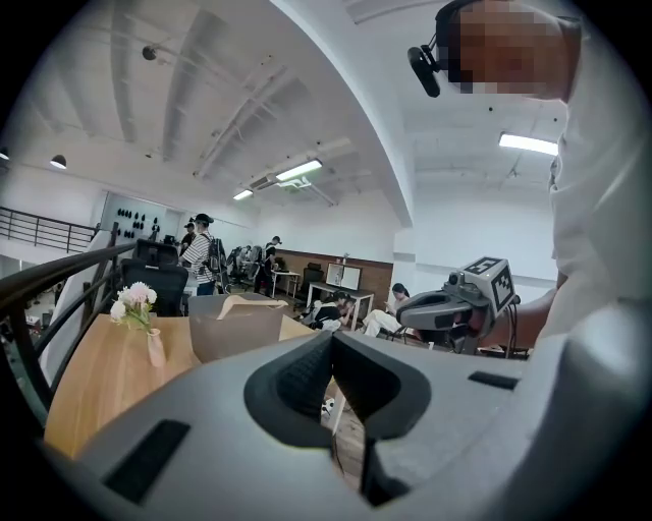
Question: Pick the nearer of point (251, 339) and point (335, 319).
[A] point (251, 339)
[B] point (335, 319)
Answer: [A] point (251, 339)

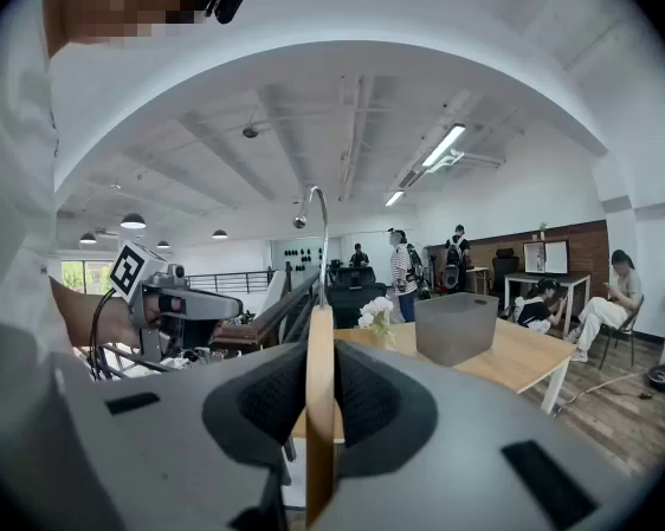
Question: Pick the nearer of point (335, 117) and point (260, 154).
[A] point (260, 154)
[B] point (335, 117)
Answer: [B] point (335, 117)

